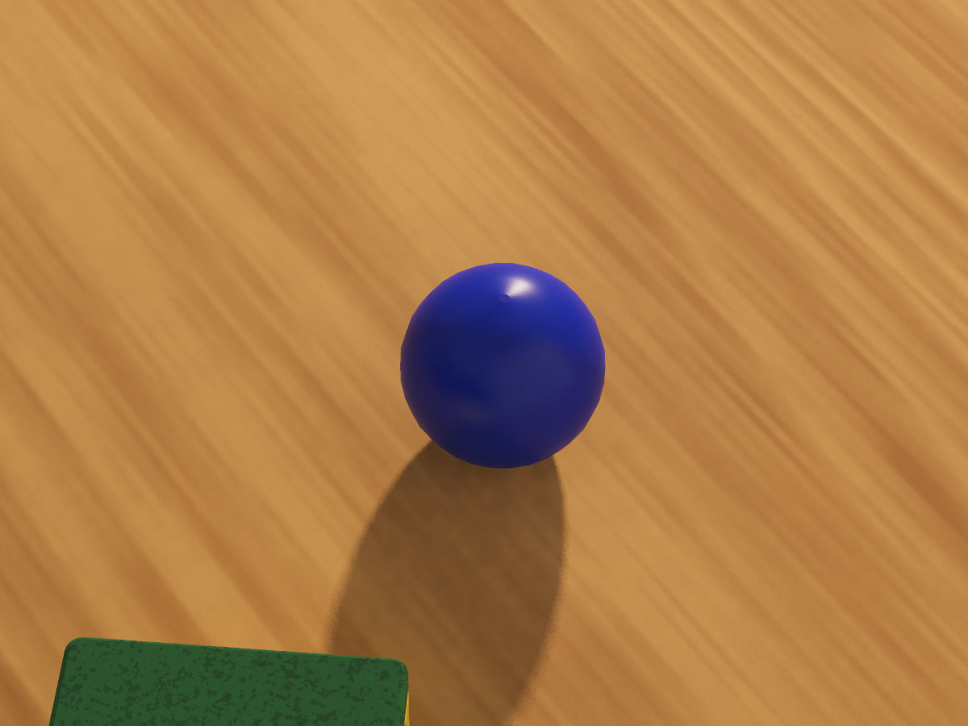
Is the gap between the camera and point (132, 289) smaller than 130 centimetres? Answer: yes
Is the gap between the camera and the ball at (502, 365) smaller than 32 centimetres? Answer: no
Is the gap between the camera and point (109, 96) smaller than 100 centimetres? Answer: yes
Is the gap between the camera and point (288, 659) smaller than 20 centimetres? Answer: no
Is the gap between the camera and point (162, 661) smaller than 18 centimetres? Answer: no
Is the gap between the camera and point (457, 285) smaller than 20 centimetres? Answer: no
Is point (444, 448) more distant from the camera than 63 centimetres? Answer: no
